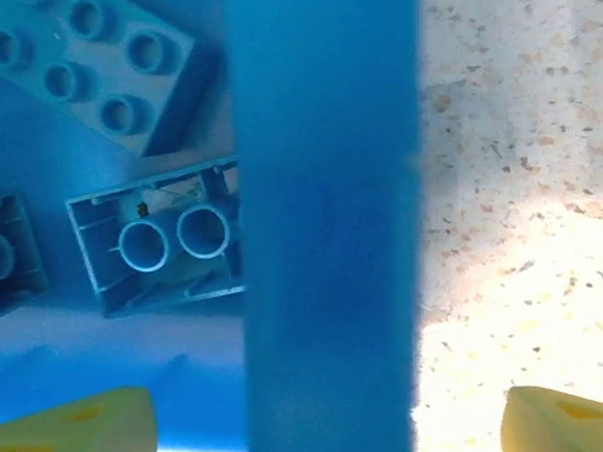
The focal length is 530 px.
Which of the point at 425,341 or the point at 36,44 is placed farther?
the point at 425,341

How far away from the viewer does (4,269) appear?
5.83 inches

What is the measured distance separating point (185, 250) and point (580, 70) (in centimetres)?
11.2

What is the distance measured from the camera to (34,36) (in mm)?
127

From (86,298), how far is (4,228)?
0.031 m

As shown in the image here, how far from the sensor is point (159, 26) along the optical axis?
0.397 ft

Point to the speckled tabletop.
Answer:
[586, 159]

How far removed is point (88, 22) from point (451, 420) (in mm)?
143

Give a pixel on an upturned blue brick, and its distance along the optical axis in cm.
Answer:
(165, 246), 14.2 cm

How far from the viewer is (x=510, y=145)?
0.132 meters

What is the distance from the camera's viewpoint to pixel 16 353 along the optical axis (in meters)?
0.156

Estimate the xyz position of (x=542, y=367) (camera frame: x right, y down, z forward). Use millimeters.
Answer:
(67, 39, 143)

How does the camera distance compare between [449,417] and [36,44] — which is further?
[449,417]

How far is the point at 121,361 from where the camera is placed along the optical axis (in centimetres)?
15.0

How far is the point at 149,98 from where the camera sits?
0.125 metres

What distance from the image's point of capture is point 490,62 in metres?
0.129

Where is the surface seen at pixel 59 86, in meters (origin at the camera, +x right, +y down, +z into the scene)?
(-0.058, -0.033, 0.126)

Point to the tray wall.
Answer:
(318, 159)

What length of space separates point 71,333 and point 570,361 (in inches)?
5.64
